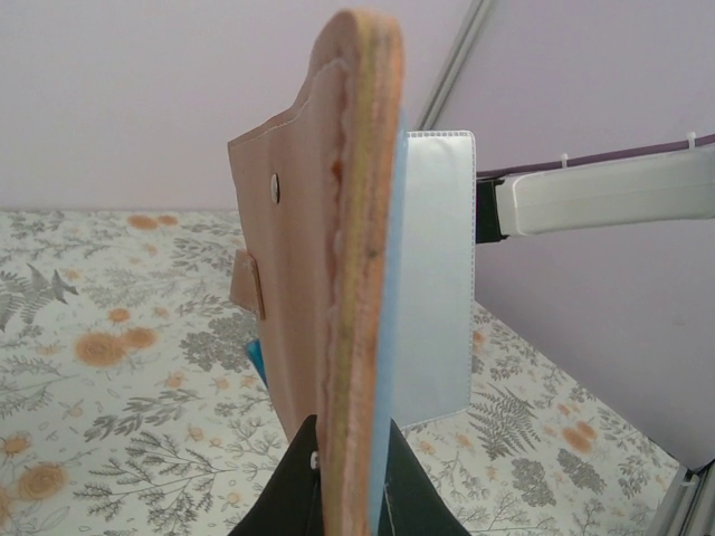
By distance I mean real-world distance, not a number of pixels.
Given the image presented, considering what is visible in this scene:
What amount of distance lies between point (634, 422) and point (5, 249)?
927 millimetres

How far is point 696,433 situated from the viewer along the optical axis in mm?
745

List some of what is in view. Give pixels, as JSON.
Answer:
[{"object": "holder", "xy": [358, 257]}]

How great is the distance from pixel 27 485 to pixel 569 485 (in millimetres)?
539

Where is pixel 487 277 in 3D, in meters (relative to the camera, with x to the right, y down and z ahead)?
(0.251, 0.018, 0.943)

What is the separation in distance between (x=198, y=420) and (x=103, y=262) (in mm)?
251

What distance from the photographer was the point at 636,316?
783 millimetres

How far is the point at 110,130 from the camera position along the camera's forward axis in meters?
0.605

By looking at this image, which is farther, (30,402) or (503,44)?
(503,44)

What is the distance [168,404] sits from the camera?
43.4 cm

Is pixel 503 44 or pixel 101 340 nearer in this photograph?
pixel 101 340

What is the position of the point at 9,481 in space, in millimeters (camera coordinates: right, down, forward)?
(-243, 149, 326)

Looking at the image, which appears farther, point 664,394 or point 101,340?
point 664,394

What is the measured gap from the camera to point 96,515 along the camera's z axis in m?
0.331

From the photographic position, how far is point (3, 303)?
45.2 cm

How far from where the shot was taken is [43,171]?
580 millimetres

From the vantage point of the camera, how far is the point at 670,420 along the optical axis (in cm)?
76.5

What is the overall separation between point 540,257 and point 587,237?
0.086 metres
